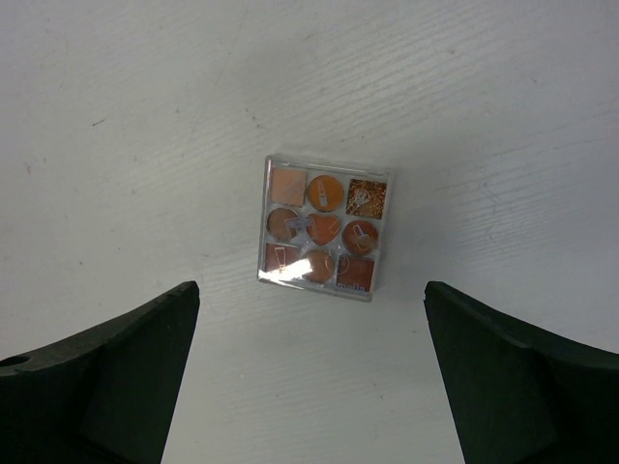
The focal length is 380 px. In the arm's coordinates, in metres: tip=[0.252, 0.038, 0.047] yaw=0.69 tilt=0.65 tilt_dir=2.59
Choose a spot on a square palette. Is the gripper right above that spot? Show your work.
Square palette: pixel (323, 207)
Where the gripper would land: (334, 255)
Offset right in the picture ≈ -0.006 m
Offset up in the picture ≈ 0.024 m
Picture right, in the arm's axes = (cos(yaw), sin(yaw)) = (cos(0.69), sin(0.69)) = (0.771, 0.637)
Picture up, in the arm's axes = (-sin(yaw), cos(yaw)) = (-0.637, 0.771)
Move = offset right * picture right + offset up * picture up = -0.006 * (0.771, 0.637) + 0.024 * (-0.637, 0.771) = (-0.020, 0.015) m
New position = tip + move = (0.252, 0.038) + (-0.020, 0.015) = (0.232, 0.053) m
Distance to move = sqrt((-0.020)^2 + 0.015^2) = 0.025 m
Lined up (within 0.02 m)? 0.025 >= 0.02, so no
